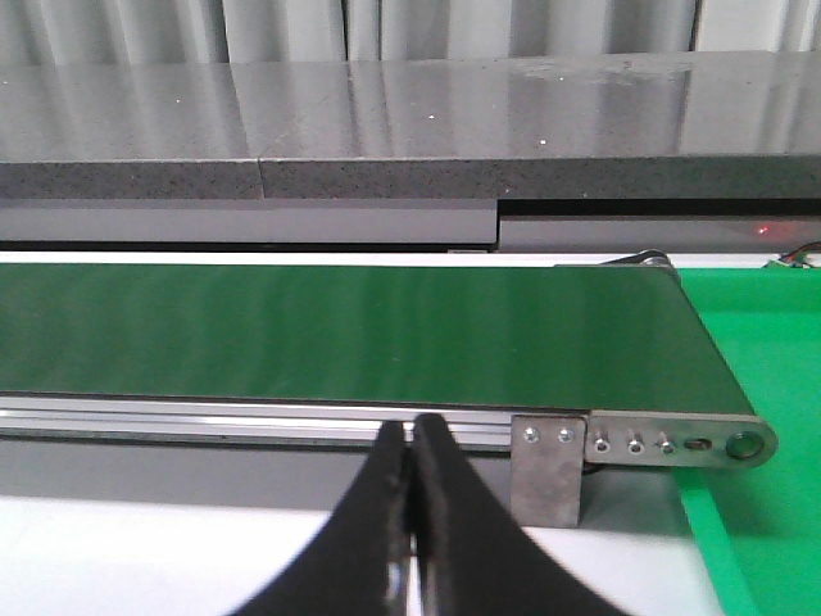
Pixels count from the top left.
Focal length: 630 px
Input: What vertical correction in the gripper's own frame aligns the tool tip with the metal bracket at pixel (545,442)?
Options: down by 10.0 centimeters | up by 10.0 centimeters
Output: down by 10.0 centimeters
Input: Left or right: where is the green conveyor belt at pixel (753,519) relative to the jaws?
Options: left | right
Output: right
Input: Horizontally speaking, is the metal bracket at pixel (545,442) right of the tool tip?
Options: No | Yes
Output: Yes
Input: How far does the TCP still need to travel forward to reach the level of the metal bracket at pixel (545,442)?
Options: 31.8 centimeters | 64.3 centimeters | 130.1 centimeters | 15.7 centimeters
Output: 15.7 centimeters
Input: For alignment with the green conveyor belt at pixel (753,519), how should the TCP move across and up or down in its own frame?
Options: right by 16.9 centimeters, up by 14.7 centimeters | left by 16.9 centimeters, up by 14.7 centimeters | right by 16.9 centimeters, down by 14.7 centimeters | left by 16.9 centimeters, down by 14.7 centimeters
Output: right by 16.9 centimeters, down by 14.7 centimeters
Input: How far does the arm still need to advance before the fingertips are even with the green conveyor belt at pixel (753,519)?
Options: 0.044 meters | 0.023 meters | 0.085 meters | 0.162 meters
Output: 0.162 meters
